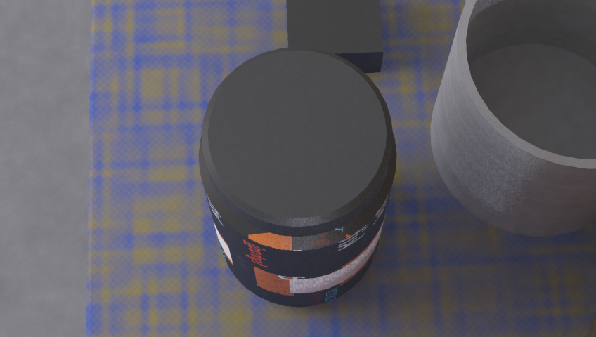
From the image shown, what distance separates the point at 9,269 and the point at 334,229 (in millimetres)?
1041

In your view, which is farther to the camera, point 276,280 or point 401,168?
point 401,168

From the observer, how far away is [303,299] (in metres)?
0.411

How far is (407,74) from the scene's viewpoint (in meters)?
0.459

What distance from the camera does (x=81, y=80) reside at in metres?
1.389

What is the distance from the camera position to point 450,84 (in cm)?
38.9

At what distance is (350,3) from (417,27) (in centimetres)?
3.5

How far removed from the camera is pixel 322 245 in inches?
13.50

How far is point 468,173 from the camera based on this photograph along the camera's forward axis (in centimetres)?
41.2

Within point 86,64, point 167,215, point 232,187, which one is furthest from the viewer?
point 86,64

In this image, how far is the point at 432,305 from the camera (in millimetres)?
430

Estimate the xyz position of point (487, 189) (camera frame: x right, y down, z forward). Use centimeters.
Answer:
(6.8, 0.8, 41.0)

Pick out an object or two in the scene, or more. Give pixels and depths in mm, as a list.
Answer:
- jar (298, 173): 330 mm

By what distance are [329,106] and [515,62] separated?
0.145 meters

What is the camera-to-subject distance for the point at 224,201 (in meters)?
0.337

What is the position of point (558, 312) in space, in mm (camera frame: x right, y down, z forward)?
(97, 54, 429)

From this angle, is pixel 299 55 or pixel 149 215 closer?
pixel 299 55

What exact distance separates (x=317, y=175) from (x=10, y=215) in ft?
3.491
